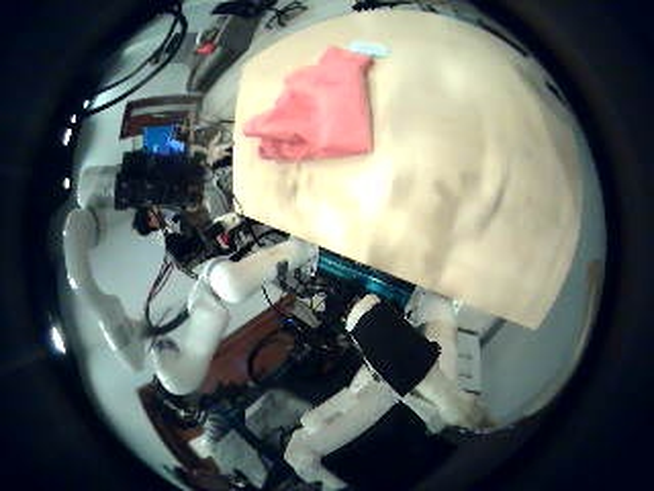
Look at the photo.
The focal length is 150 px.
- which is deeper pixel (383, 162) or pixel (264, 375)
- Pixel (264, 375).
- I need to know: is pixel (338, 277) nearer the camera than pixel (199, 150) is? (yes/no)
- No.
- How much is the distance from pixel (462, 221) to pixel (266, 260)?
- 18.4 inches.
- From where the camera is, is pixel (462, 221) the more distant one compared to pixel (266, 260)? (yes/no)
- No.
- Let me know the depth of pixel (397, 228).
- 12.4 inches.
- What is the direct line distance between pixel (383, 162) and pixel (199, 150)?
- 13.7 inches.
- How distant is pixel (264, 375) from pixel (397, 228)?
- 30.8 inches.
